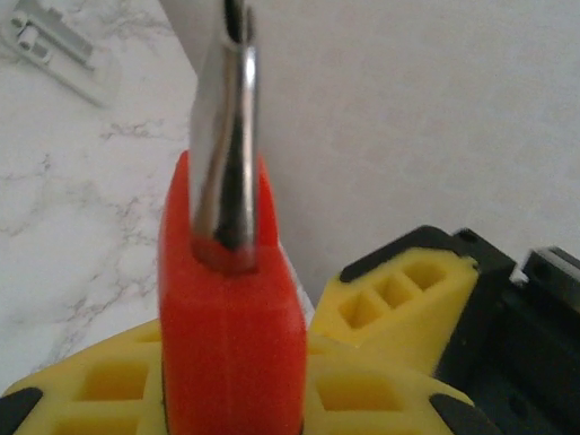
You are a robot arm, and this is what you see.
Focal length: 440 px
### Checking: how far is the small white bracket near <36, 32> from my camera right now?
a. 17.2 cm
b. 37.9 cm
b

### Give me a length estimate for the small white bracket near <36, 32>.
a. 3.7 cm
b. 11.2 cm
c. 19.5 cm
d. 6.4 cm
b

